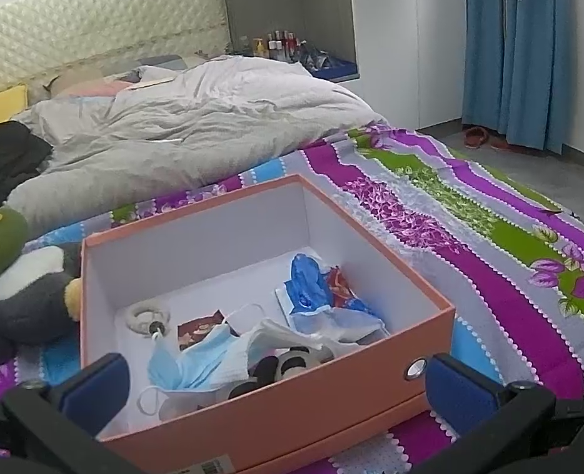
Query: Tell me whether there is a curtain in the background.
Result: Yes, there is.
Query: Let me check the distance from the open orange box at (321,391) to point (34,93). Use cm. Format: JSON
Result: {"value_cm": 195}
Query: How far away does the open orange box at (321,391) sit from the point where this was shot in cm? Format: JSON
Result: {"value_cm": 34}
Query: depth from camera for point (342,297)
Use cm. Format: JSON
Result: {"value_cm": 54}
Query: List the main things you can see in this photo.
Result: An open box with a light blue face mask, a blue plastic item and other small items inside, a bed with a colorful patterned cover, a rumpled grey blanket, a plush toy, a blue curtain, bottles on a shelf and a pair of shoes on the floor.
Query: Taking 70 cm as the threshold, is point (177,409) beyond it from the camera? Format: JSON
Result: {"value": false}
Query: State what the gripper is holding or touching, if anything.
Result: The gripper doesn't appear to be holding anything.
